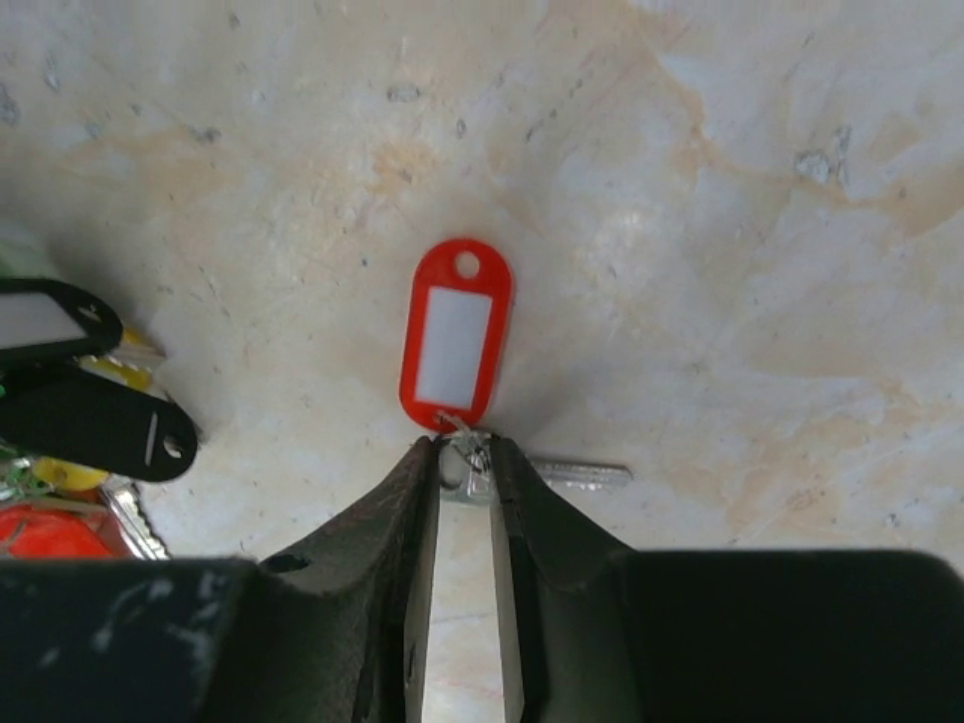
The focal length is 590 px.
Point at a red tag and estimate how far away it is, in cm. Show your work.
Pixel: (463, 279)
Edges: (408, 329), (502, 341)
Size in the image = sqrt((502 - 408)**2 + (341 - 329)**2) = 95 px
Real size ~ 2.2 cm
Depth = focal length * real size / size in the image = 590 * 2.2 / 95 = 13.7 cm
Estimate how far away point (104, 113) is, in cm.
12.1
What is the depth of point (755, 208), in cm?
12.5
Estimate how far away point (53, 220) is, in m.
0.131
